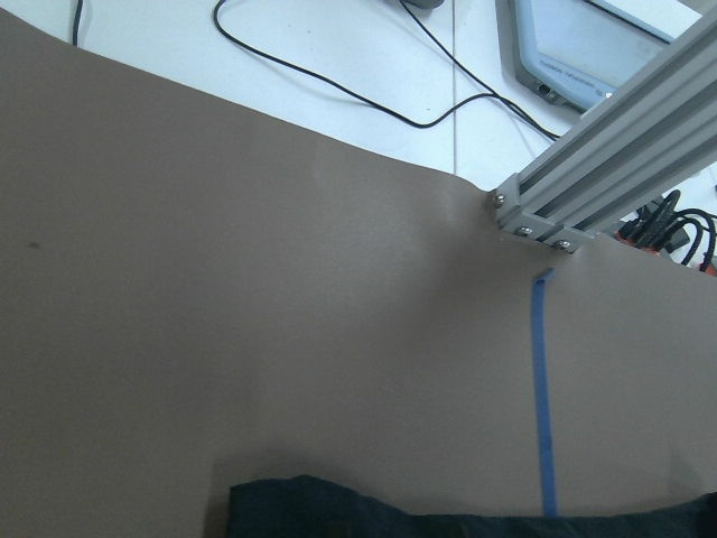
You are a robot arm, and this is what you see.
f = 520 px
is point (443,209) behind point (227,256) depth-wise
Yes
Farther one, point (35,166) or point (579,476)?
point (579,476)
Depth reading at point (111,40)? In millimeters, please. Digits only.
437
